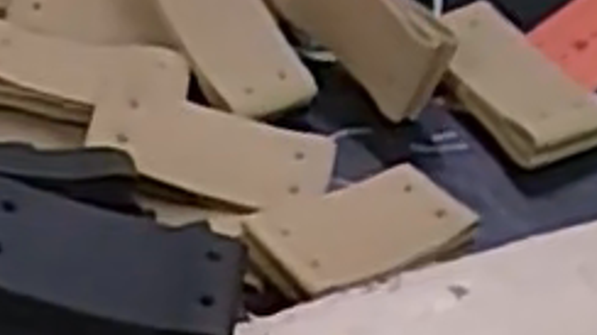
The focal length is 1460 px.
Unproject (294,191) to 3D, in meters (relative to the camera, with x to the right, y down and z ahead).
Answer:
(-0.001, 0.006, 0.380)

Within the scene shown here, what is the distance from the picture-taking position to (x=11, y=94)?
39.3 centimetres

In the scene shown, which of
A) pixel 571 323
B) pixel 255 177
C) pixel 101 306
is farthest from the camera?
pixel 255 177

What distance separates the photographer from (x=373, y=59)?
0.432 meters

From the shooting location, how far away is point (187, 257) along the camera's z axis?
1.007 ft

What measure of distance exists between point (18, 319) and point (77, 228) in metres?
0.024

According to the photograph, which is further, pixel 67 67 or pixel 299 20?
pixel 299 20

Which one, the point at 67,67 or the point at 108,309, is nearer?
the point at 108,309

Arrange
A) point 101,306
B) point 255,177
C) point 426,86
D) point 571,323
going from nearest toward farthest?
point 101,306
point 571,323
point 255,177
point 426,86

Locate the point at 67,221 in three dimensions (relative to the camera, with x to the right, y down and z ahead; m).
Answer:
(-0.049, 0.011, 0.308)

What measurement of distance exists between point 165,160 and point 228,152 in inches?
0.68

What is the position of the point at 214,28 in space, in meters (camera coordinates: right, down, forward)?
(-0.024, -0.040, 0.418)

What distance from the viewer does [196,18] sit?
41.9 centimetres

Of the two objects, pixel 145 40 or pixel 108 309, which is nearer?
pixel 108 309

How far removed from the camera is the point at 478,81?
0.426m

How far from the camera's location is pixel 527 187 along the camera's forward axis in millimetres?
413

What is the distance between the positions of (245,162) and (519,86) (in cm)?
8.8

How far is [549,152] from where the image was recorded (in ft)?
1.355

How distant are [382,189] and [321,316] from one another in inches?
2.53

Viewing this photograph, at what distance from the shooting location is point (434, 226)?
37.8 cm

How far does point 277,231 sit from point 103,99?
71mm

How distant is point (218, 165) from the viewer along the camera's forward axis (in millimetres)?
380

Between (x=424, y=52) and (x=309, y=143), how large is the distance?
44mm
